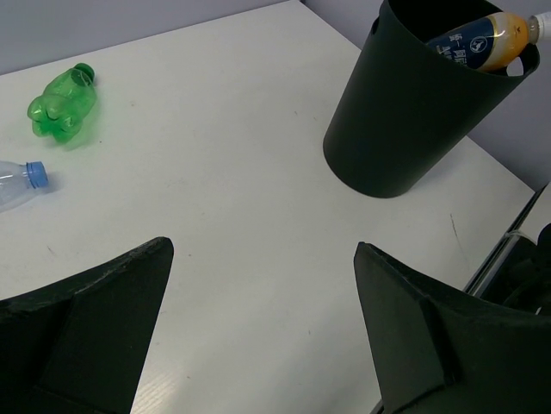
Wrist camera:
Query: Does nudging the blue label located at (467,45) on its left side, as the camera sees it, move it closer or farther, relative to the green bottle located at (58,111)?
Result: farther
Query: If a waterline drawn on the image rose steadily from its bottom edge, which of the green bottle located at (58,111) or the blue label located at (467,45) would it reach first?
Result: the green bottle
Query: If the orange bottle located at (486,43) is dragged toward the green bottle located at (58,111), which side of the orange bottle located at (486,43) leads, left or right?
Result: left
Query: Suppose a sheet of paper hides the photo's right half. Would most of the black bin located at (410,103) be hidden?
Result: yes
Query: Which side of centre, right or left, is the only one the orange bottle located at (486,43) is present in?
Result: right
